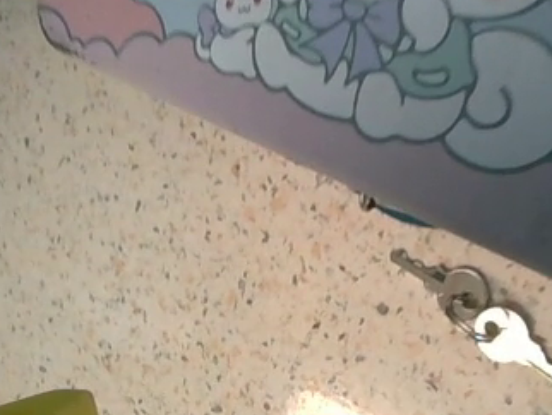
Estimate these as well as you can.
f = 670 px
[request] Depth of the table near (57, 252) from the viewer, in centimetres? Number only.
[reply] 27.9
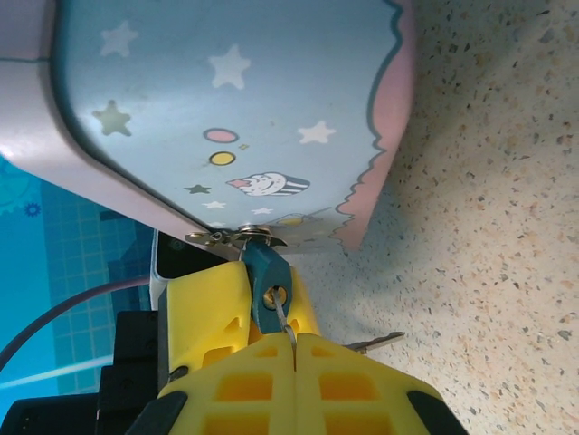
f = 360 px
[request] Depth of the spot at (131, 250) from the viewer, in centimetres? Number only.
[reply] 75.3
